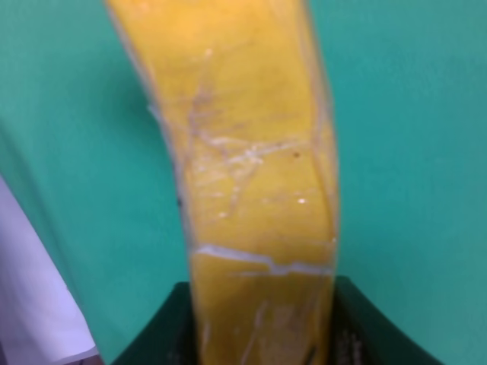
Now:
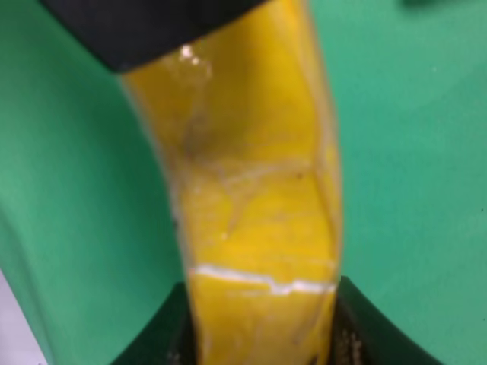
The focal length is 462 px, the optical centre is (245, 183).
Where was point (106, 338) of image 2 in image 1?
[129, 273]
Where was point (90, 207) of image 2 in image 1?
[104, 130]
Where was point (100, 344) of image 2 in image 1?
[124, 278]
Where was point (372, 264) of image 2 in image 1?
[438, 202]
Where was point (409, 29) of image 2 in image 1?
out of view
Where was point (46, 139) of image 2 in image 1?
[47, 46]
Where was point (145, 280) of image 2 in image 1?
[170, 213]
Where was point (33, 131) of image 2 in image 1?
[31, 35]
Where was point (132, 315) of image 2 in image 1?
[156, 251]
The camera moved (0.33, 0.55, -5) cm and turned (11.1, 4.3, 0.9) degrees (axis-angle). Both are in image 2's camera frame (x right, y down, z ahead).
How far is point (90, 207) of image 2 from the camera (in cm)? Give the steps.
Match in image 1: (104, 130)
Lens distortion: small
Corrected for the turn = (104, 130) rotated by (-11.1, -4.3, -0.9) degrees = (65, 222)
Shift in x = 65 - 90 = -25 px
Pixels from centre = 65 - 245 = -180 px
Depth = (focal length · move right - pixels from centre · move ahead) / shift = (462 · 0.33 - (-180) · (-5)) / (-25) = (152.46 - 900) / (-25) = -747.54 / (-25) = 29.9 cm
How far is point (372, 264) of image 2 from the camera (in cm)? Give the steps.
Match in image 1: (438, 202)
Lens distortion: small
Corrected for the turn = (438, 202) rotated by (-11.1, -4.3, -0.9) degrees = (404, 289)
Shift in x = 404 - 372 = 32 px
Pixels from centre = 404 - 245 = 159 px
Depth = (focal length · move right - pixels from centre · move ahead) / shift = (462 · 0.33 - 159 · (-5)) / 32 = (152.46 - (-795)) / 32 = 947.46 / 32 = 29.6 cm
